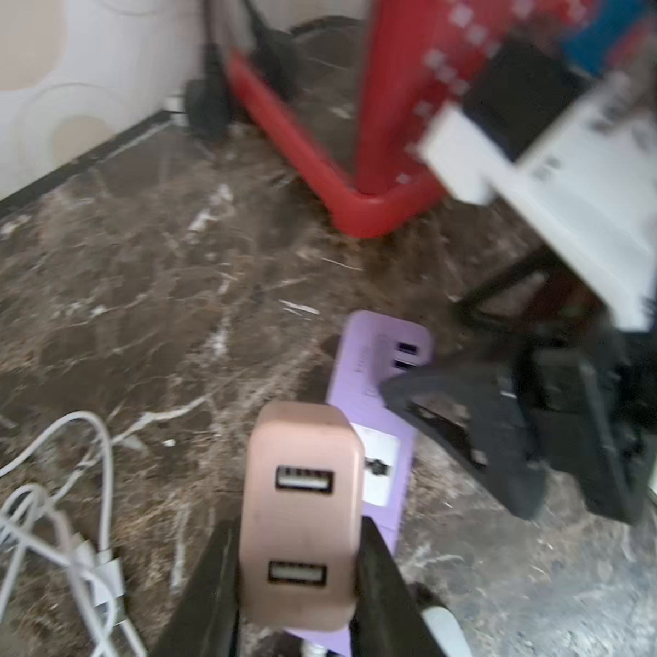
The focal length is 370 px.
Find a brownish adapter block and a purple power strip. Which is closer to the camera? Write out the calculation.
Brownish adapter block: at (303, 489), depth ≈ 8.1 cm
Purple power strip: at (387, 345), depth ≈ 20.9 cm
Depths: 8.1 < 20.9
Answer: brownish adapter block
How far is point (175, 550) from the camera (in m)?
0.22
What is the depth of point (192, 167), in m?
0.29
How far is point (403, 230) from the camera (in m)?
0.26
